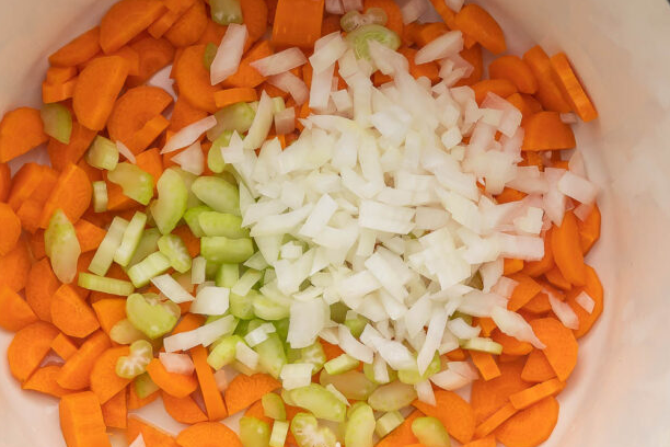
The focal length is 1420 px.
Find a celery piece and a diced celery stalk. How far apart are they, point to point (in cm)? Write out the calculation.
Celery piece: at (61, 247), depth ≈ 42.2 cm
Diced celery stalk: at (359, 434), depth ≈ 42.6 cm
Gap in the image plane ≈ 10.5 cm
Depth gap = 42.6 − 42.2 = 0.4 cm
Total distance = √(gap in the image plane² + depth gap²) = √(10.5² + 0.4²) = 10.5 cm
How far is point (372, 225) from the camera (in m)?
0.419
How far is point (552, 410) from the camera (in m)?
0.428
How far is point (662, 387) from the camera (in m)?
0.405
